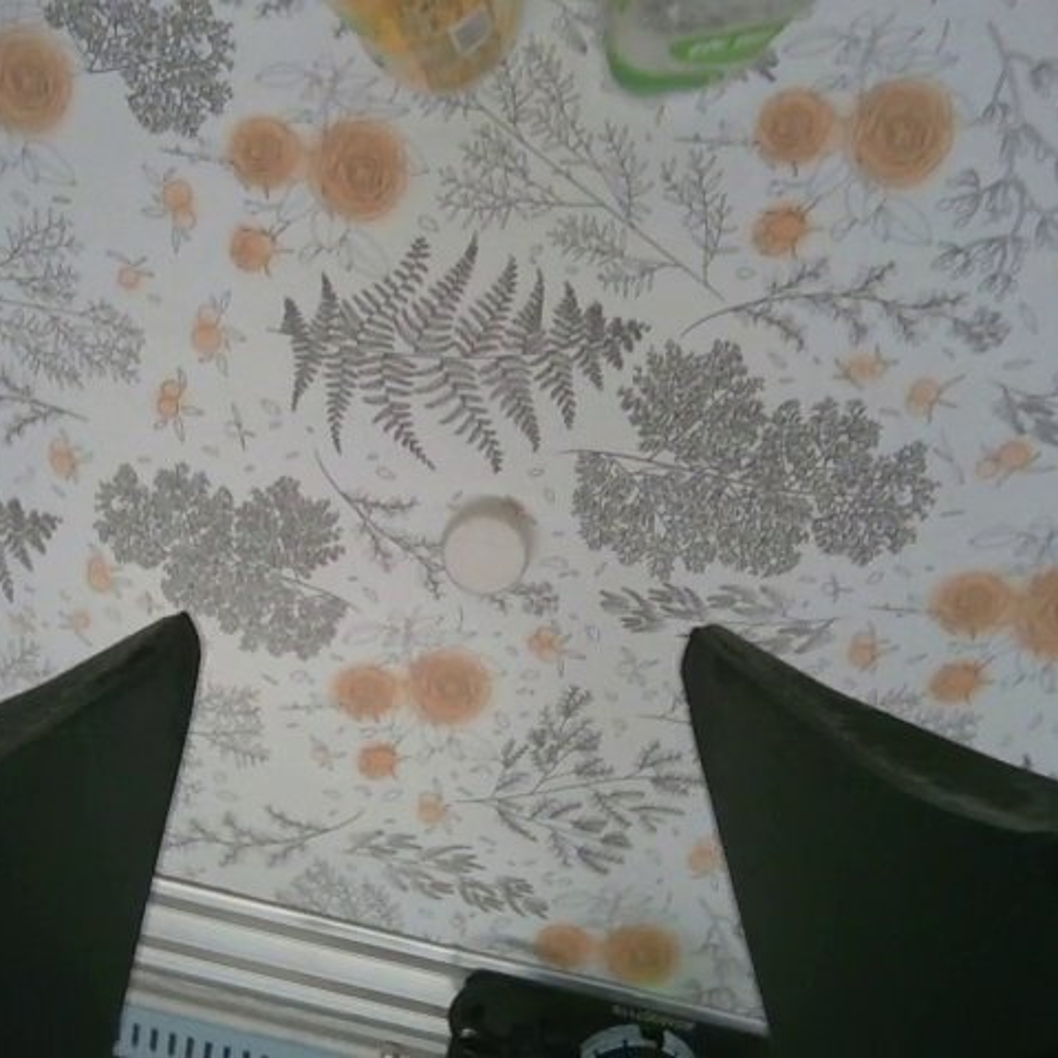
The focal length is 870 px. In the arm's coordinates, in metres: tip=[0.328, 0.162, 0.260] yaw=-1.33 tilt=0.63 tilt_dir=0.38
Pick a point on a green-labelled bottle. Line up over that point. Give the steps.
Green-labelled bottle: pixel (686, 31)
Going straight down, the gripper lands at: (503, 437)
Offset right in the picture ≈ 0.056 m
Offset up in the picture ≈ 0.136 m
Picture right, in the arm's axes = (cos(yaw), sin(yaw)) = (cos(-1.33), sin(-1.33)) = (0.238, -0.971)
Picture up, in the arm's axes = (-sin(yaw), cos(yaw)) = (0.971, 0.238)
Move = offset right * picture right + offset up * picture up = 0.056 * (0.238, -0.971) + 0.136 * (0.971, 0.238) = (0.145, -0.022) m
Target = tip + move = (0.328, 0.162) + (0.145, -0.022) = (0.473, 0.140) m
Length of the move = sqrt(0.145^2 + (-0.022)^2) = 0.147 m
Lined up before moving (within 0.02 m)? 0.147 >= 0.02, so no
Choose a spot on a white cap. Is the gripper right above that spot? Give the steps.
White cap: pixel (490, 545)
Going straight down, the gripper lands at: (503, 437)
Offset right in the picture ≈ -0.005 m
Offset up in the picture ≈ -0.047 m
Picture right, in the arm's axes = (cos(yaw), sin(yaw)) = (cos(-1.33), sin(-1.33)) = (0.238, -0.971)
Picture up, in the arm's axes = (-sin(yaw), cos(yaw)) = (0.971, 0.238)
Move = offset right * picture right + offset up * picture up = -0.005 * (0.238, -0.971) + (-0.047) * (0.971, 0.238) = (-0.047, -0.006) m
Target = tip + move = (0.328, 0.162) + (-0.047, -0.006) = (0.281, 0.156) m
Length of the move = sqrt((-0.047)^2 + (-0.006)^2) = 0.047 m
Lined up (within 0.02 m)? 0.047 >= 0.02, so no
